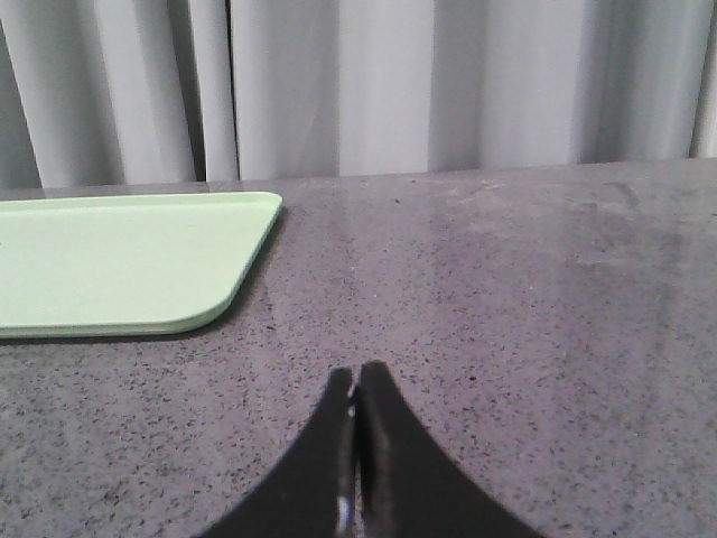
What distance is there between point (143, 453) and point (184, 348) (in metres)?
0.083

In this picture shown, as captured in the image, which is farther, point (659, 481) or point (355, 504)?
point (659, 481)

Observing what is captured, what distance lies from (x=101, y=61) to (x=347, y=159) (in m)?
0.307

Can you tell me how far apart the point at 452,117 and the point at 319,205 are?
21.1cm

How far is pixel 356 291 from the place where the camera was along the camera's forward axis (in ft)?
1.209

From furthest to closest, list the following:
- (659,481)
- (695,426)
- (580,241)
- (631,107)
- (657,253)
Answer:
(631,107), (580,241), (657,253), (695,426), (659,481)

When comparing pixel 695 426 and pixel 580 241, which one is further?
pixel 580 241

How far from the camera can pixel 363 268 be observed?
15.92 inches

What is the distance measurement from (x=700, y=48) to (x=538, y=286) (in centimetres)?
43.7

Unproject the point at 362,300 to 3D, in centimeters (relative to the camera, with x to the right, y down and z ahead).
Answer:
(0.5, 2.9, 35.6)

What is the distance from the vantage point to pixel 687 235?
42.8cm

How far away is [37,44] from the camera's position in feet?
2.062

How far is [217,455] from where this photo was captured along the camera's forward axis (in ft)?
0.774

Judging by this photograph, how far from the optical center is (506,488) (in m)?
0.212

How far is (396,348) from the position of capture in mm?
304

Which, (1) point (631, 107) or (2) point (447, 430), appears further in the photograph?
(1) point (631, 107)

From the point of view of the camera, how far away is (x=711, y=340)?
0.967ft

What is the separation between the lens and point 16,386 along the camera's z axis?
0.953 ft

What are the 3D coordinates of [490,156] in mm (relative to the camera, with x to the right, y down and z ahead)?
(164, -121, 671)

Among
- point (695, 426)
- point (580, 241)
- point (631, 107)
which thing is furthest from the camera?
point (631, 107)

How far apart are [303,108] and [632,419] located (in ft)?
1.677

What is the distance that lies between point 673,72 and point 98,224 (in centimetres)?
62.6

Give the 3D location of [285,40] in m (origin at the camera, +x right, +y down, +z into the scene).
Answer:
(-0.078, -0.239, 0.615)
